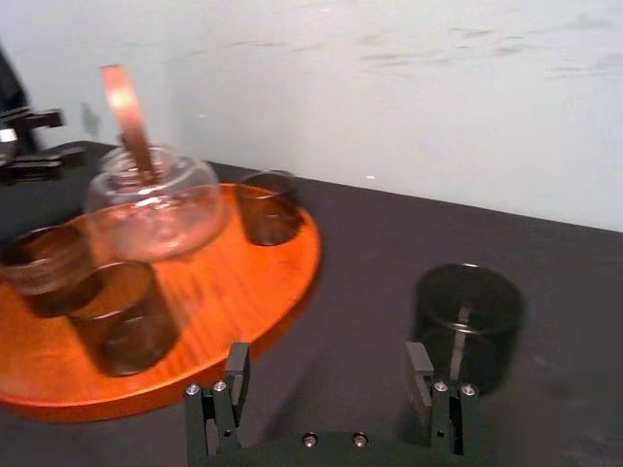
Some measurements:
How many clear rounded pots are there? One
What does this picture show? A robot gripper is over a dark table that holds a round orange wooden tray with a clear pot and some dark see-through cups, with another dark cup standing to the right.
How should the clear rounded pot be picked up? Gently, by its handle
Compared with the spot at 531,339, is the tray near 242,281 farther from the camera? yes
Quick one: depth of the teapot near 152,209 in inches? 14.3 inches
